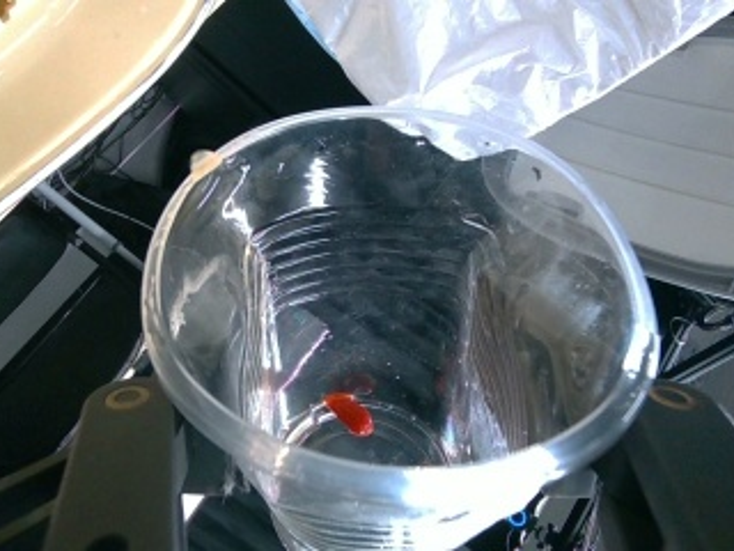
Of the point at <725, 83> and the point at <90, 439>, the more remote from the camera is the point at <725, 83>.
The point at <730, 205> and the point at <652, 193> sit about 3.6 cm from each other.
The z-distance from the camera to the point at <652, 193> is 28.6 cm.
Of the point at <99, 435> and the point at <730, 205>, the camera is farther from the point at <730, 205>.
The camera is separated from the point at <691, 262> by 25.8 cm.
The camera is separated from the point at <730, 129> by 29.6 cm.
